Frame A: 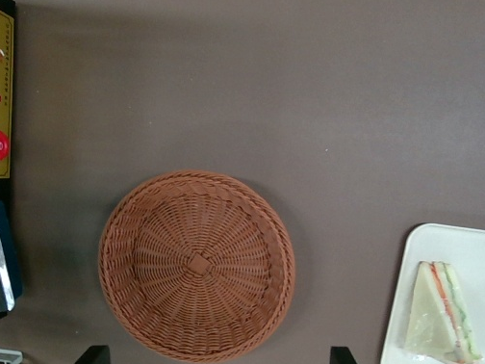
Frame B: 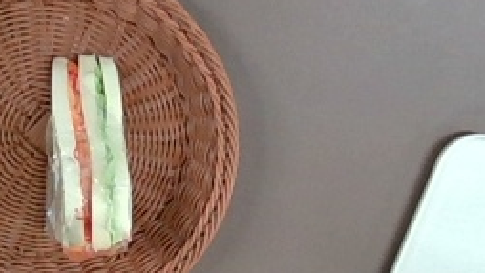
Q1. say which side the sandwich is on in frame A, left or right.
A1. Right.

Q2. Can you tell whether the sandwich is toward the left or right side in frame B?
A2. Left.

